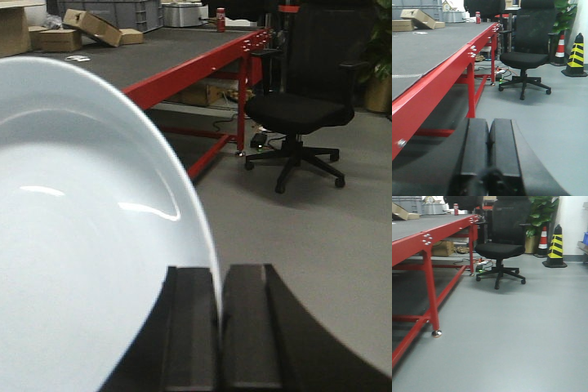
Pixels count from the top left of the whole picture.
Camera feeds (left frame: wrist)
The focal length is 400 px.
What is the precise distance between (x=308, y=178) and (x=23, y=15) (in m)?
1.776

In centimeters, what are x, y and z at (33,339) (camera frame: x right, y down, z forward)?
(-6.1, 5.4, 15.9)

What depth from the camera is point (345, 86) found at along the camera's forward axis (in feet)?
6.969

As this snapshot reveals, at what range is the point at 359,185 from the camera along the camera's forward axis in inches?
90.90

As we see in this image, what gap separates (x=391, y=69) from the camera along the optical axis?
10.012 ft

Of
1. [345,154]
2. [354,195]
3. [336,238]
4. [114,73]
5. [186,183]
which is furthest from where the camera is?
[345,154]

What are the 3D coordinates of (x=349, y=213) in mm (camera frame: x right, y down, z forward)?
(792, 86, 2065)

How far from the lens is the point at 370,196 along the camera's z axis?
2.193 meters

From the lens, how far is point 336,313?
4.865 feet

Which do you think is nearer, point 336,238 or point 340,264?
point 340,264

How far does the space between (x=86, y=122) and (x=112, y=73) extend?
161.0 cm

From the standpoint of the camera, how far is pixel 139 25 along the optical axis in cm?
259.0

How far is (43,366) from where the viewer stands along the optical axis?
6.08 inches

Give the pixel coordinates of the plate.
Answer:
[54,245]

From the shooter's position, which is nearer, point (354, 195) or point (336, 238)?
point (336, 238)

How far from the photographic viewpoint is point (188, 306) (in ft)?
0.323

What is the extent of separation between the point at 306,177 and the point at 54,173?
2381 mm

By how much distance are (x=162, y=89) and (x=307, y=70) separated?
1.114 metres
